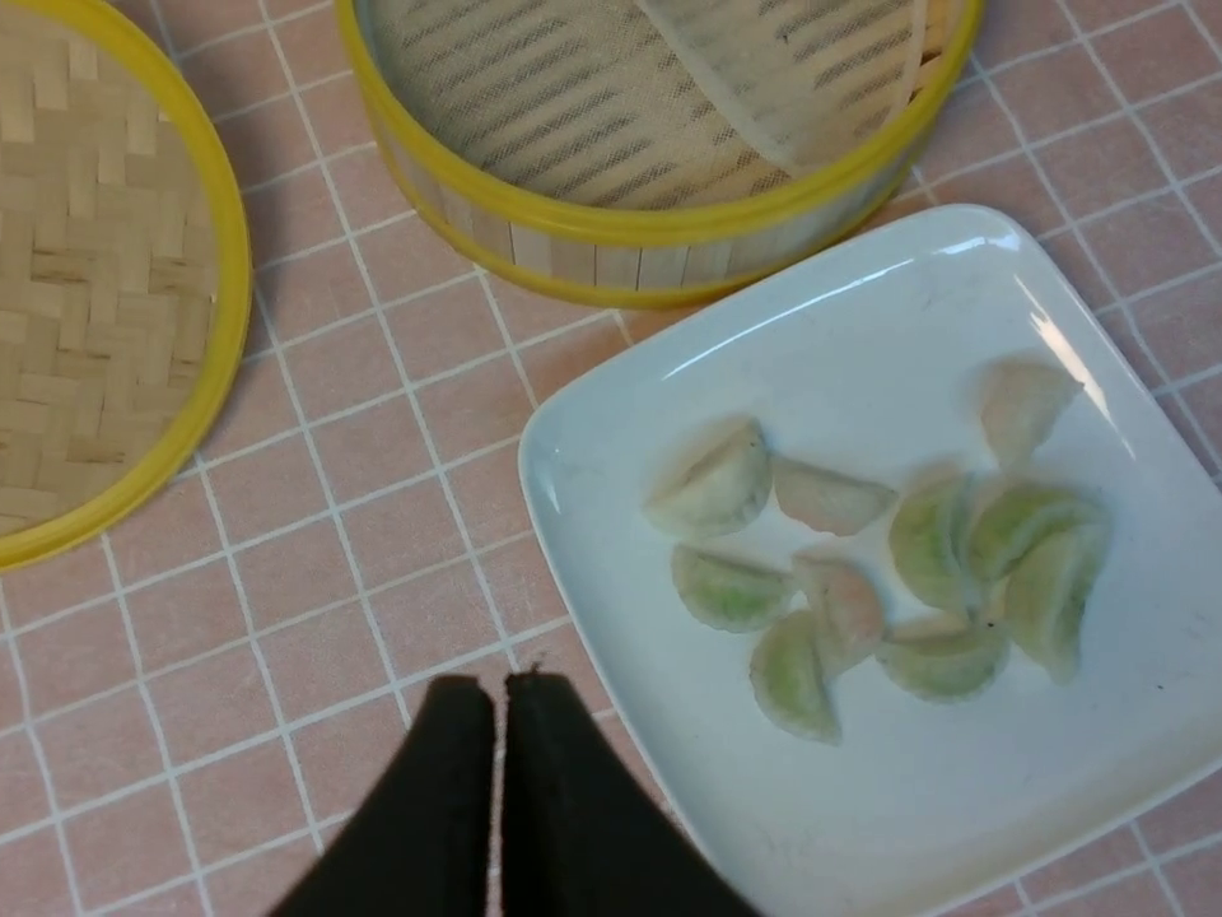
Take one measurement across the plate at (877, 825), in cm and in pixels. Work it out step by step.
Real size ≈ 24.0 cm
Edges: (758, 286), (1059, 854)
Size in pixels = sqrt((1059 - 758)^2 + (854 - 286)^2) = 643 px
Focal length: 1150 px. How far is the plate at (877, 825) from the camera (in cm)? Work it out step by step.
Depth = focal length * real size / size in pixels = 1150 * 24.0 / 643 = 42.9 cm
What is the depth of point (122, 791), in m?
0.46
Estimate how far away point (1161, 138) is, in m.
0.50
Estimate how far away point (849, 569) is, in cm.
44.4
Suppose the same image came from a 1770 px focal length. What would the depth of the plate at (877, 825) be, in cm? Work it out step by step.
Depth = focal length * real size / size in pixels = 1770 * 24.0 / 643 = 66.1 cm
